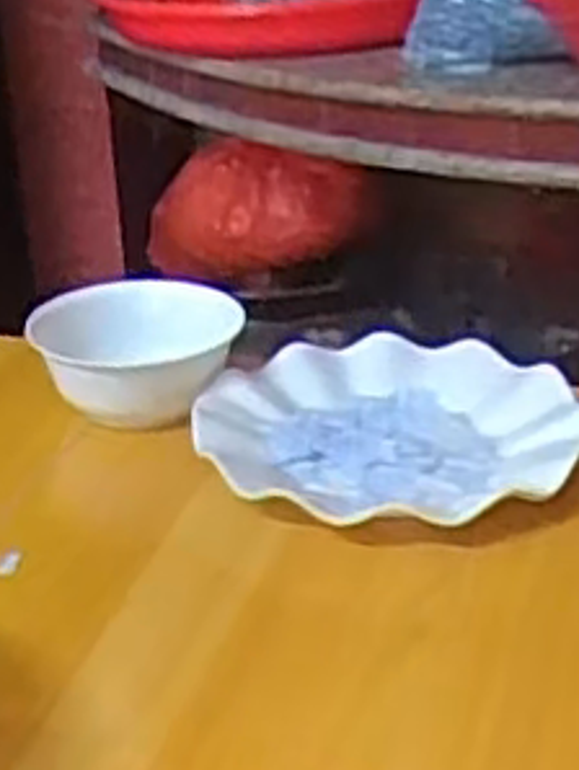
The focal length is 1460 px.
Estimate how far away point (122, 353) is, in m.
0.771
